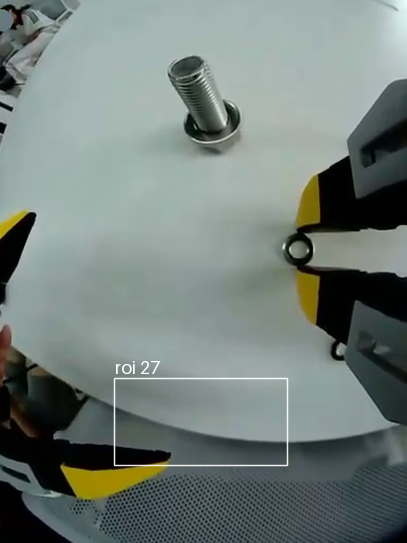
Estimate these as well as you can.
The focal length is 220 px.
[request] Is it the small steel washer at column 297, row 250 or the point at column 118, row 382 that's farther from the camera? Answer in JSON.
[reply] {"value": "point at column 118, row 382"}
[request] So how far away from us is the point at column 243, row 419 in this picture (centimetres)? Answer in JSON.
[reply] {"value_cm": 13.7}
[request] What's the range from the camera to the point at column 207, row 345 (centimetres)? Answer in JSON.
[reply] {"value_cm": 14.0}
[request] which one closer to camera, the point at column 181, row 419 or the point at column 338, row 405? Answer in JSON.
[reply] {"value": "point at column 338, row 405"}
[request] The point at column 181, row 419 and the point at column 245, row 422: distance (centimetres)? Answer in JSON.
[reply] {"value_cm": 5.1}
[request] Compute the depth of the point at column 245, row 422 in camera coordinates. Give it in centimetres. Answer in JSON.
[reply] {"value_cm": 13.7}
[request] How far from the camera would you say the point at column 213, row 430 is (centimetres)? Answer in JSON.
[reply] {"value_cm": 14.5}
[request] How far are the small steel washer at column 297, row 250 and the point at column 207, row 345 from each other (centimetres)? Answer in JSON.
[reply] {"value_cm": 8.2}
